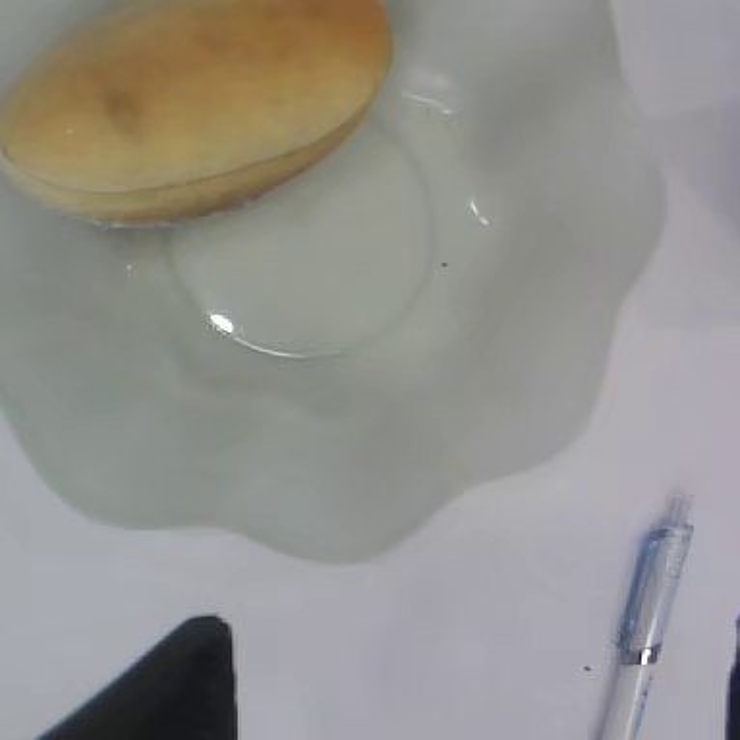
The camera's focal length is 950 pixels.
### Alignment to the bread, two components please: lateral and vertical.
8 cm to the left / 6 cm up

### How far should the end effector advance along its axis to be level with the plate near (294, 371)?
Approximately 20 cm

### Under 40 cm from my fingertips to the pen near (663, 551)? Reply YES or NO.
YES

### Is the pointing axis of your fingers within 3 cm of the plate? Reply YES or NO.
NO

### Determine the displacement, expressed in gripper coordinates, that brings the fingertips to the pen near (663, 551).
7 cm to the right / 9 cm down / 19 cm forward

